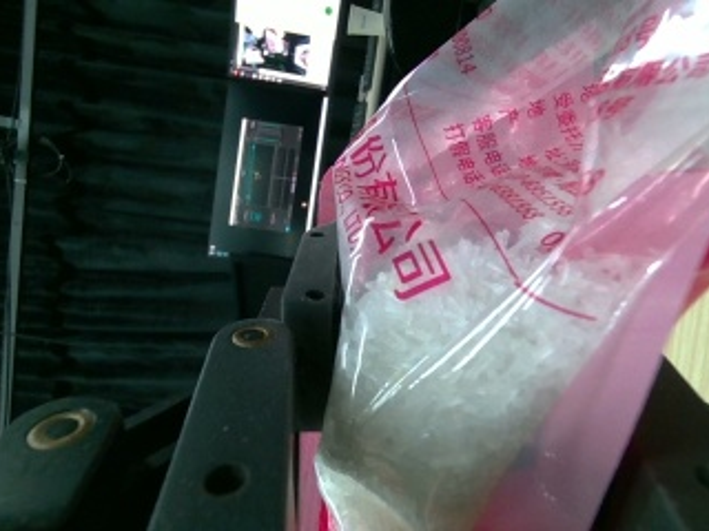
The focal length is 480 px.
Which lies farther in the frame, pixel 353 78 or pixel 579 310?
pixel 353 78

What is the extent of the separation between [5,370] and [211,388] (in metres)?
2.679

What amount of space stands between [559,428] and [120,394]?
2469mm

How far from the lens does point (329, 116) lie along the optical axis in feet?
5.670

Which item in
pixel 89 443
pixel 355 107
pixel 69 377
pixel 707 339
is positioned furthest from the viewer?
pixel 69 377

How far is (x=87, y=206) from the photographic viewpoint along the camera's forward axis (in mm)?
2088

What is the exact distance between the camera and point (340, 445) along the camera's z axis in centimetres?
7.4

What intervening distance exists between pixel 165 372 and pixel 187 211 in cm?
73.2

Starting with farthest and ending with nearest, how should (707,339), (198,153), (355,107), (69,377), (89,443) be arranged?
(69,377), (198,153), (355,107), (707,339), (89,443)

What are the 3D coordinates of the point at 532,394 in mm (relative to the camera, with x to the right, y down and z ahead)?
(23, 17, 62)

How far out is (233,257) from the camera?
70.65 inches

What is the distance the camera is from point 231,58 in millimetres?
1787

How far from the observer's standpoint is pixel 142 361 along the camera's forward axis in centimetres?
218.1

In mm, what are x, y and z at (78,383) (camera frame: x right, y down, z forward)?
(-1239, 534, 2212)

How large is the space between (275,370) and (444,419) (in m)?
0.025

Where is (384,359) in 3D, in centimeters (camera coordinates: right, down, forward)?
(0.5, 1.5, 7.5)

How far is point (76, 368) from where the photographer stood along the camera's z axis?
2203 millimetres

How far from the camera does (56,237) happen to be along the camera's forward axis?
2.112m

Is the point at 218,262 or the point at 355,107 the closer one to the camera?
the point at 355,107

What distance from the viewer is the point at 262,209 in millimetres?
1742

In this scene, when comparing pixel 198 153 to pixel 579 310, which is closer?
pixel 579 310

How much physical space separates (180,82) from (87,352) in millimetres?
1249

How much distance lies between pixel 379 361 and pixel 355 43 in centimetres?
182.0
